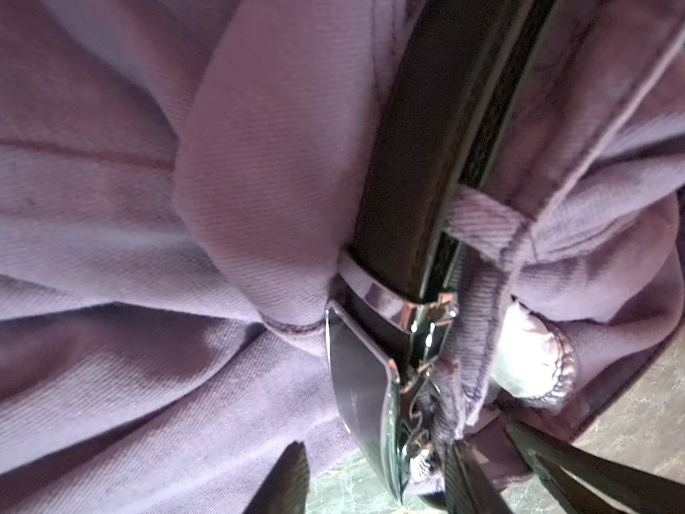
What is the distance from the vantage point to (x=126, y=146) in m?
0.096

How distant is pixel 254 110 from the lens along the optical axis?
0.263ft

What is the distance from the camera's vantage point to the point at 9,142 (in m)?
0.087

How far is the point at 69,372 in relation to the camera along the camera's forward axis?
0.357ft

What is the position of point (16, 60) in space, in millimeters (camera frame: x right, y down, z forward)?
(-72, -41, 86)

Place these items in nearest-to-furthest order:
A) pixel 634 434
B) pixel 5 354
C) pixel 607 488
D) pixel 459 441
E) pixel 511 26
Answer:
1. pixel 511 26
2. pixel 459 441
3. pixel 5 354
4. pixel 607 488
5. pixel 634 434

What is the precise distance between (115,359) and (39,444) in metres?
0.030

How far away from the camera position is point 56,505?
4.73 inches

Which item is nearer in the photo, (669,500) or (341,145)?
(341,145)

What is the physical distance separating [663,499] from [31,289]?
0.226 metres

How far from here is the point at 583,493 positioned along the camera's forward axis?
0.517ft

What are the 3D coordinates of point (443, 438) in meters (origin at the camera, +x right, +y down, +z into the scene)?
(0.032, 0.054, 0.107)

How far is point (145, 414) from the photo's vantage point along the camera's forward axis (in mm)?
126

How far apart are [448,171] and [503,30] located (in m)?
0.028

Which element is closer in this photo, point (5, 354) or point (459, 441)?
point (459, 441)

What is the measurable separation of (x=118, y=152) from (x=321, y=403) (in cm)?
11.7

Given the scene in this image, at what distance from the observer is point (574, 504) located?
0.157 m

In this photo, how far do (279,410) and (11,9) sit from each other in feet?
0.449

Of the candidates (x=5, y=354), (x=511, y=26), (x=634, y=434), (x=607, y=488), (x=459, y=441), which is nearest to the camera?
(x=511, y=26)

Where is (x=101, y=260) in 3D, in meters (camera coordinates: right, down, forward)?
(-0.065, 0.001, 0.101)

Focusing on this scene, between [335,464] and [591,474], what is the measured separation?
5.19 inches

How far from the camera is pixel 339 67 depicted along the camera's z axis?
7.9 cm
